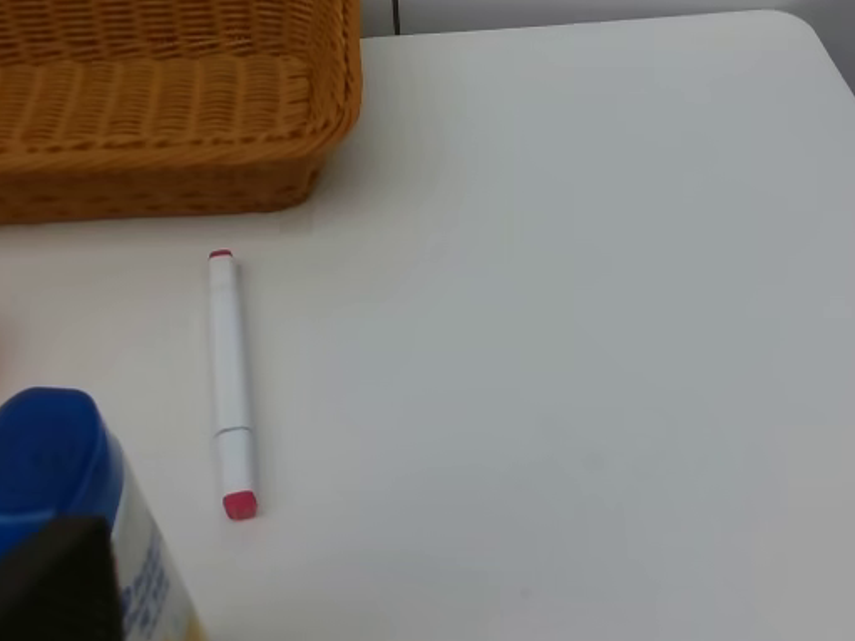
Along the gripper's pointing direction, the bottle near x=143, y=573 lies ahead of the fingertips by 12.4 cm.
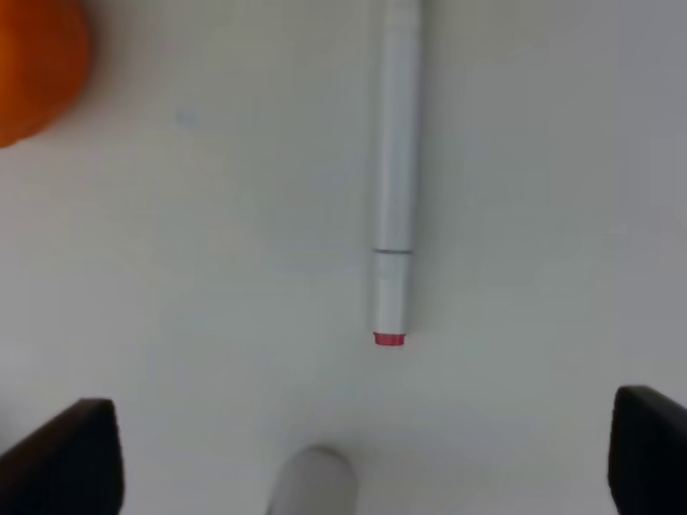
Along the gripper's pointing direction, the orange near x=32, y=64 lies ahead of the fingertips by 11.8 cm.
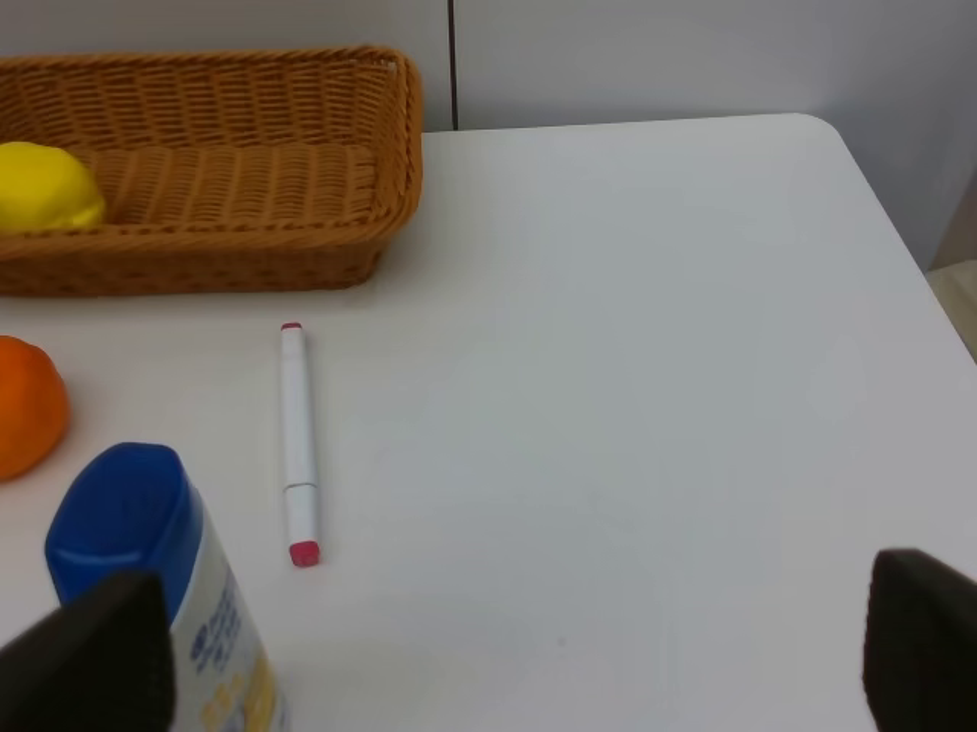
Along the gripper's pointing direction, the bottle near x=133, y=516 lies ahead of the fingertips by 11.9 cm.
